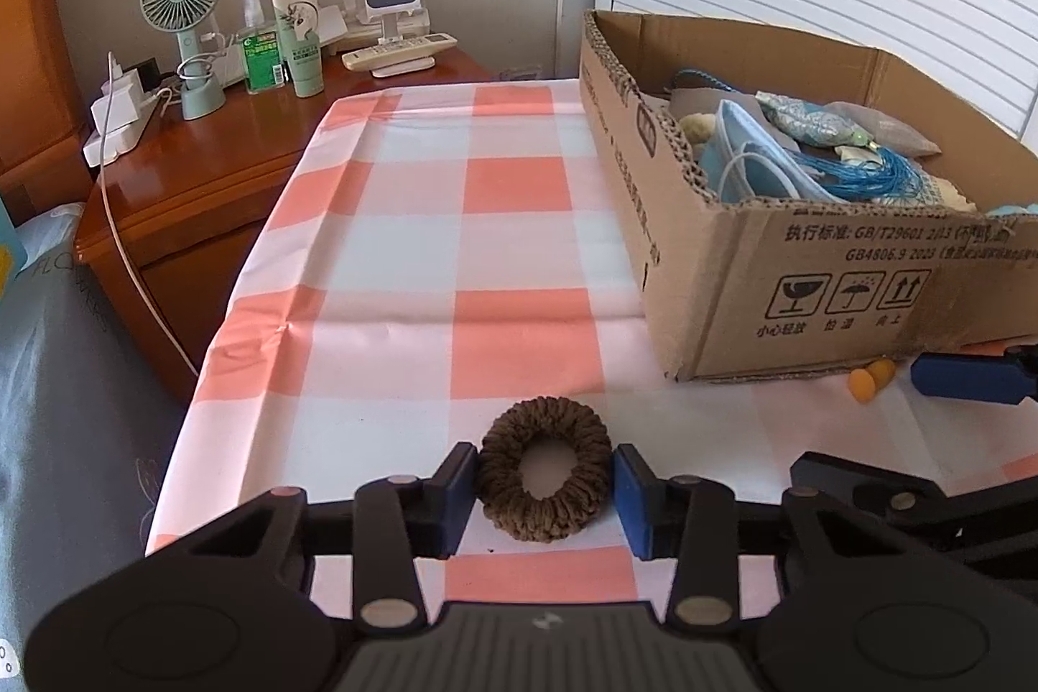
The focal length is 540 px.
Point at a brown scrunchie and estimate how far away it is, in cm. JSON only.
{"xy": [522, 516], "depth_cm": 14.5}
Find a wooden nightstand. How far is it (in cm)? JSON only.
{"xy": [195, 191], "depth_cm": 39.1}
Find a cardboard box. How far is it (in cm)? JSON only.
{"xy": [758, 289], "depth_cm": 15.3}
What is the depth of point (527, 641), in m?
0.055
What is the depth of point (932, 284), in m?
0.161
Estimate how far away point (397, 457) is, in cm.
16.7
